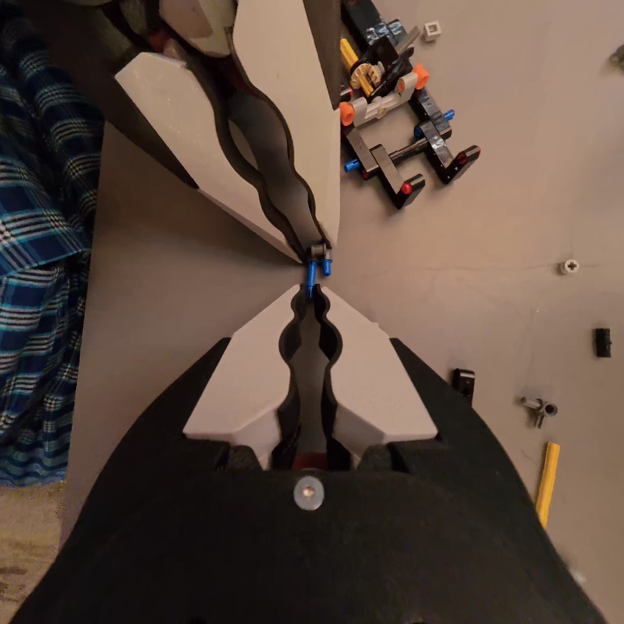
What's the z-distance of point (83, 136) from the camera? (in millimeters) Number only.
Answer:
170
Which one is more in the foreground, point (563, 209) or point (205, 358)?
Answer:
point (205, 358)
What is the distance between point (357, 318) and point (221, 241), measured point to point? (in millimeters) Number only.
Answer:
103
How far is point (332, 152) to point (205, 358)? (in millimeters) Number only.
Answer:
95
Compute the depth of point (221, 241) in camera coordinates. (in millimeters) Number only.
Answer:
161
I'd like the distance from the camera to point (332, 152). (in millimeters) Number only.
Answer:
109
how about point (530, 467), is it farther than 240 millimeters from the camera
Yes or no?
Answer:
no
